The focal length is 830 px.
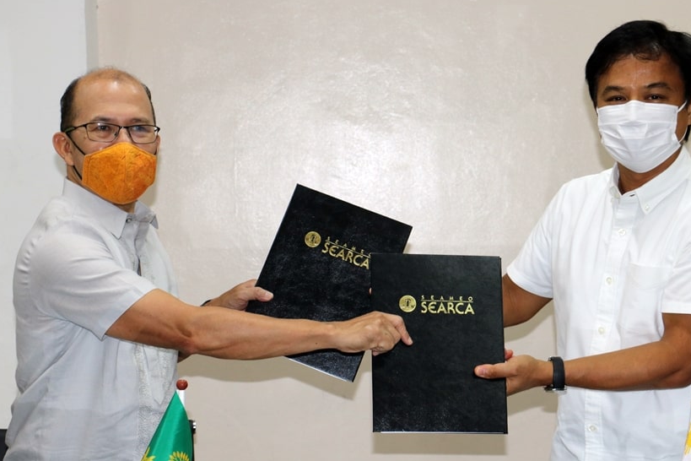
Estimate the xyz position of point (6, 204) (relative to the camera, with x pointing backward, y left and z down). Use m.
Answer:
(-3.72, 1.50, -0.11)

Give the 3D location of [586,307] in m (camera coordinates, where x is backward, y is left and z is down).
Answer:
(-2.22, -0.65, 0.21)

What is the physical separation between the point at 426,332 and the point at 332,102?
2.06 metres

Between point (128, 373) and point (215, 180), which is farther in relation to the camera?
point (215, 180)

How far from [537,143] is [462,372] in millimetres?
2088

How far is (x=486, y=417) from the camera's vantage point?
211 cm

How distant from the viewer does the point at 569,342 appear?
228 centimetres

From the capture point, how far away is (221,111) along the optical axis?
3991mm

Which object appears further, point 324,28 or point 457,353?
point 324,28

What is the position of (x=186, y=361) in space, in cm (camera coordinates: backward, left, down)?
(-402, 76, 63)

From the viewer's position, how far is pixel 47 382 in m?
2.08

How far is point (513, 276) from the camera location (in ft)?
8.59

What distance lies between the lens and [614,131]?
2.21m

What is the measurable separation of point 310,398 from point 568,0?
89.0 inches

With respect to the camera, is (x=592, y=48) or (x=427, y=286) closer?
(x=427, y=286)

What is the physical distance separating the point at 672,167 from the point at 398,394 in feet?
3.09

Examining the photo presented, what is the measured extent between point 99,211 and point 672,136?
1.54 metres

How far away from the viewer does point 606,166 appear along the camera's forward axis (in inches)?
155

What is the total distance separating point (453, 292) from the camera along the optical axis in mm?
2145

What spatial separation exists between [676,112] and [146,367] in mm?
1539

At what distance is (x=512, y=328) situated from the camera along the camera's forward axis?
4008 mm
